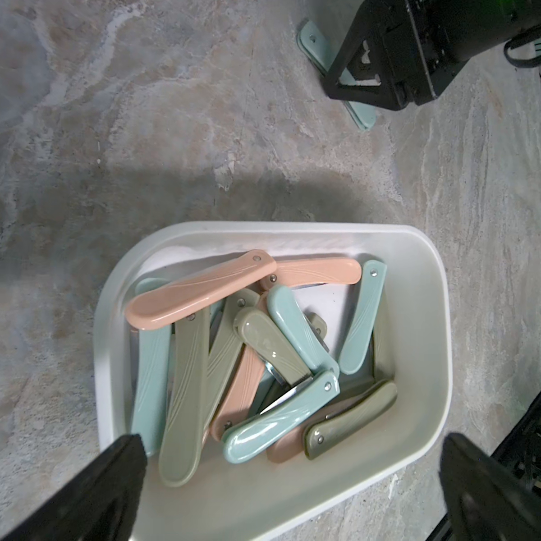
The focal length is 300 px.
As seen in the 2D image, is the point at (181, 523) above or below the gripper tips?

Below.

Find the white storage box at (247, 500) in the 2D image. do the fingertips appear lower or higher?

Higher.

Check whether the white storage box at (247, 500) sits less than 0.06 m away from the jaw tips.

Nope.

